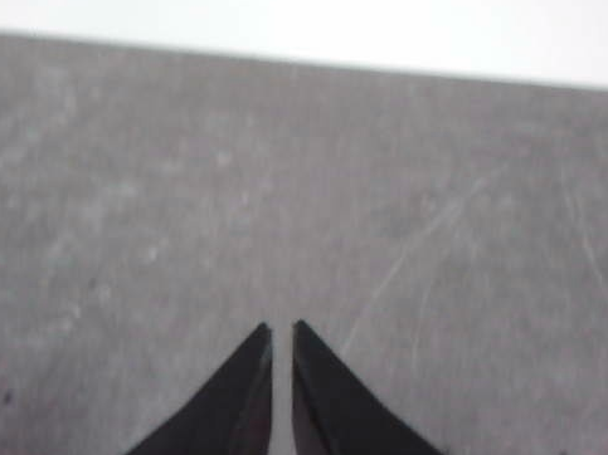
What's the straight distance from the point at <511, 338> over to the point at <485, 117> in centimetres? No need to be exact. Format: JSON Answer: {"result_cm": 33}
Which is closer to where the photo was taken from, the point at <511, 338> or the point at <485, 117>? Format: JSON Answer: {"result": "point at <511, 338>"}
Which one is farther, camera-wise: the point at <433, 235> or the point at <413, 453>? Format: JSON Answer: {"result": "point at <433, 235>"}
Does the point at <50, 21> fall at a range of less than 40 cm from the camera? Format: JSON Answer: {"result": false}
